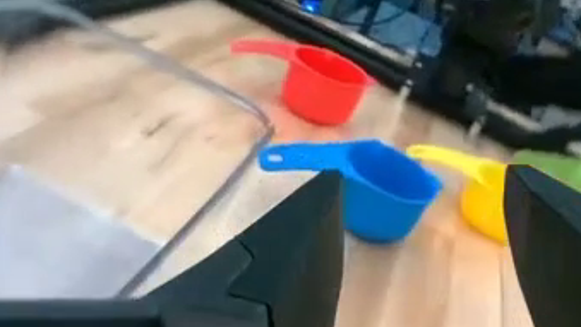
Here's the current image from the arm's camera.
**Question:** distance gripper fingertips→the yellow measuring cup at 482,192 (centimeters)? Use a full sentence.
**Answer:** The yellow measuring cup at 482,192 sits 41.1 cm from the gripper's fingertips.

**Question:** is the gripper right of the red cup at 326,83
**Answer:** Yes.

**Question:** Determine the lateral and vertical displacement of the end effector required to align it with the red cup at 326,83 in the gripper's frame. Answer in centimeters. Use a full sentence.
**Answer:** To center the red cup at 326,83 on the tool axis, the gripper moves 5.6 cm left and 12.0 cm down.

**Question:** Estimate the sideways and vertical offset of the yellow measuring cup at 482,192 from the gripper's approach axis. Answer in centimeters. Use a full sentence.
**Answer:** To line the gripper up with the yellow measuring cup at 482,192 in its own frame, it should move 8.9 cm right and 20.1 cm down.

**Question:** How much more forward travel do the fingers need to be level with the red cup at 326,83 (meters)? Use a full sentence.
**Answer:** The gripper's remaining advance to be level with the red cup at 326,83 is 0.420 m.

